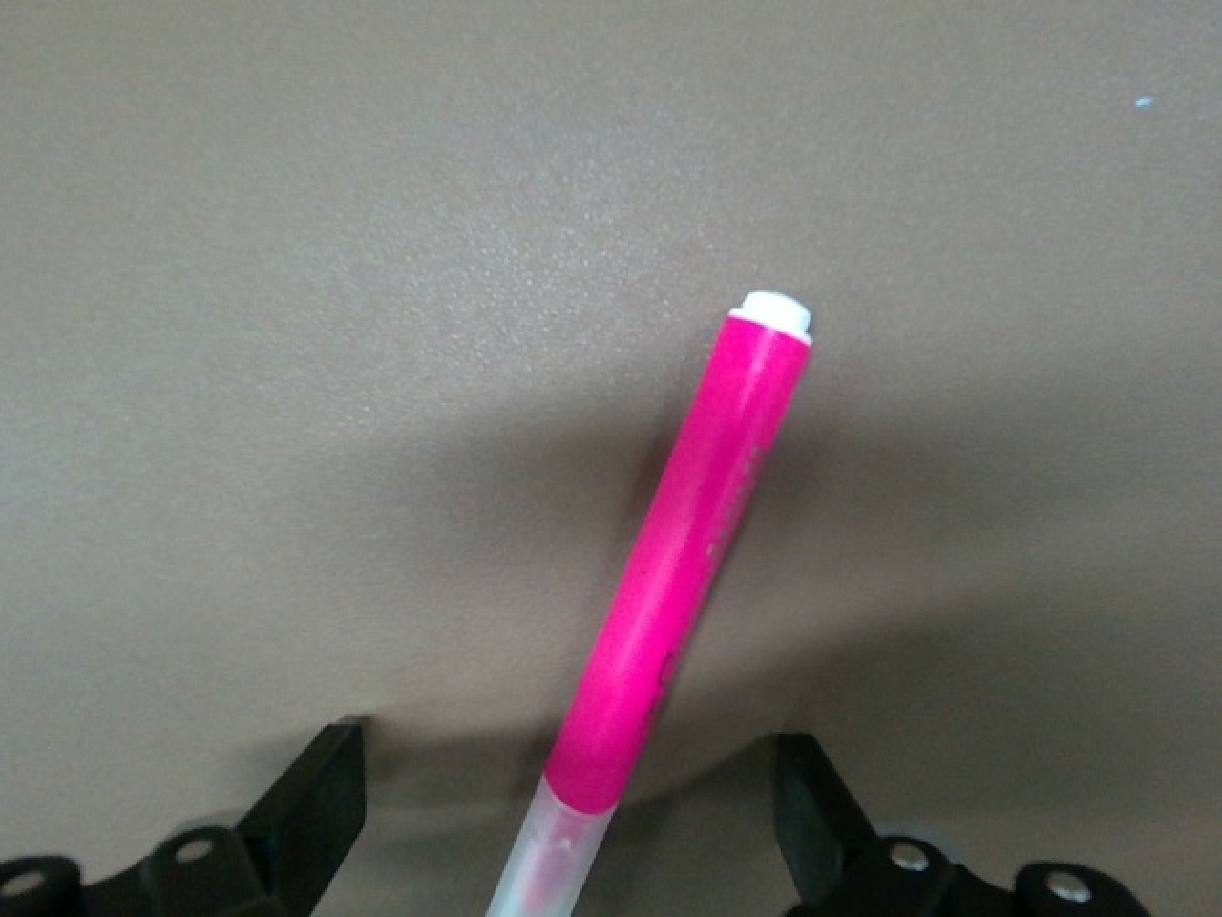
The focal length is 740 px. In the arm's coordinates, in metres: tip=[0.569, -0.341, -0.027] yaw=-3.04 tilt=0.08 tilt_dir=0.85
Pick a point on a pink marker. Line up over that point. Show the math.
Pink marker: at (760, 348)
Where the gripper would land: (570, 746)
Error right in the picture ≈ 0.038 m
Error up in the picture ≈ 0.087 m
Picture right, in the arm's axes = (cos(yaw), sin(yaw)) = (cos(-3.04), sin(-3.04)) = (-0.995, -0.101)
Picture up, in the arm's axes = (-sin(yaw), cos(yaw)) = (0.101, -0.995)
Move = error right × picture right + error up × picture up = 0.038 × (-0.995, -0.101) + 0.087 × (0.101, -0.995) = (-0.029, -0.090) m
Goal = tip + move = (0.569, -0.341) + (-0.029, -0.090) = (0.540, -0.431) m
Length of the move = √((-0.029)² + (-0.090)²) = 0.095 m
Lined up before moving (within 0.02 m)? 0.095 ≥ 0.02, so no
